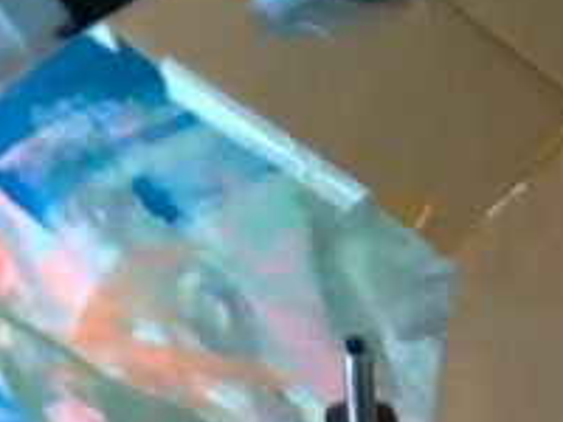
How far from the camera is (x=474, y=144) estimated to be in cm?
83.2

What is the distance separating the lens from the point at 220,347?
42.17 inches

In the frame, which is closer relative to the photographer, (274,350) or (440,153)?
(440,153)

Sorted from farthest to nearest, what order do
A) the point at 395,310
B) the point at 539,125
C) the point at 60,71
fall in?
the point at 395,310 > the point at 60,71 > the point at 539,125

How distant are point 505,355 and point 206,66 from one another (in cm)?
38.3

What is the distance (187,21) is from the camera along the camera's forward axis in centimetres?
83.4

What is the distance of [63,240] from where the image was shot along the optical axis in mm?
1031

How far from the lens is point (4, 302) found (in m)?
1.109

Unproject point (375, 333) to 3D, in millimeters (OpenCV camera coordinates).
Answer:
(106, 136, 1001)

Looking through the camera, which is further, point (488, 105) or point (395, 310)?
point (395, 310)

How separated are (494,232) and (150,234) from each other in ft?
1.221

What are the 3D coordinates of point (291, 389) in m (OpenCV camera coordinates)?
(0.013, 0.215, 1.086)

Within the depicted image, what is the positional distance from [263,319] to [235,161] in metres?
0.206

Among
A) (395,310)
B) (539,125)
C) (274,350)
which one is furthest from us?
(274,350)

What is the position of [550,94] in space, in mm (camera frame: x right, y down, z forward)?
(234, -101, 787)

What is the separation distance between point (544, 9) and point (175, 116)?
1.182 feet

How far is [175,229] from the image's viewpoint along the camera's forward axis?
38.70 inches

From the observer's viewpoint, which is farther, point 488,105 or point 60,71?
point 60,71

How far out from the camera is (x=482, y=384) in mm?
678

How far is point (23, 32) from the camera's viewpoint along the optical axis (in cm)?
25.8

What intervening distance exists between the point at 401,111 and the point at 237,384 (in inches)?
17.05

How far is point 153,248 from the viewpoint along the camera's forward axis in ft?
3.302

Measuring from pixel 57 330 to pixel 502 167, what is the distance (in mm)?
579
